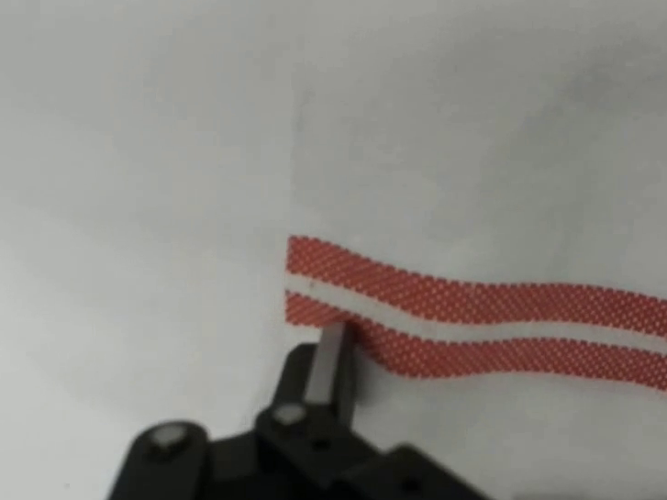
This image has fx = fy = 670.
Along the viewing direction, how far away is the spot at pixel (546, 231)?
Close to 15.4 centimetres.

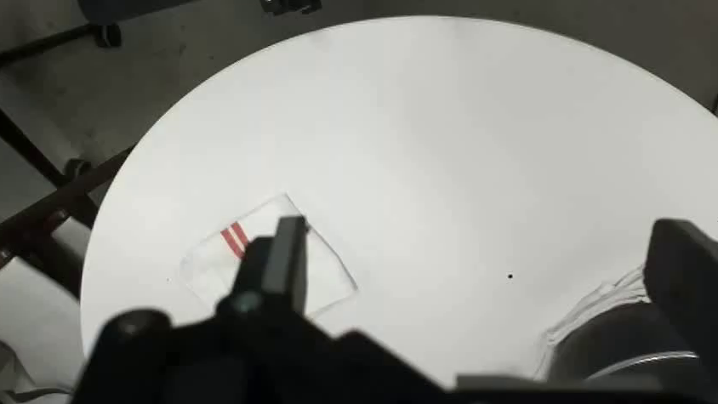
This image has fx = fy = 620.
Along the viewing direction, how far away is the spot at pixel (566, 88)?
Close to 61.3 centimetres.

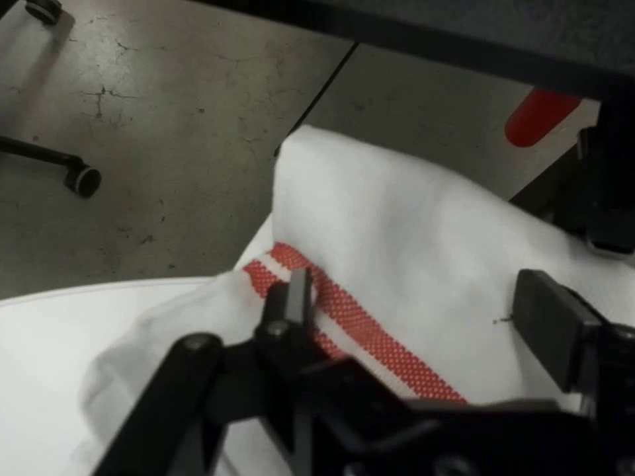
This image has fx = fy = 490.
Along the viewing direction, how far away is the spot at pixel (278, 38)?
Close to 102.2 centimetres.

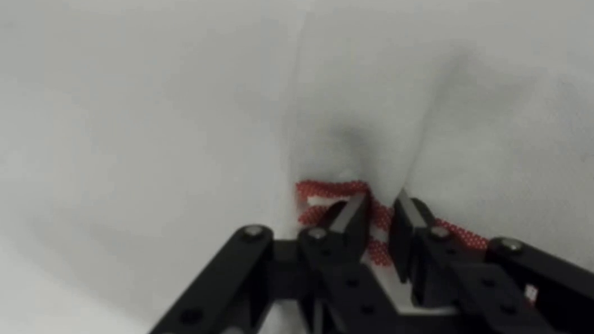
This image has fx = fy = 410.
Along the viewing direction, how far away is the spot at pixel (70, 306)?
Close to 17.9 centimetres.

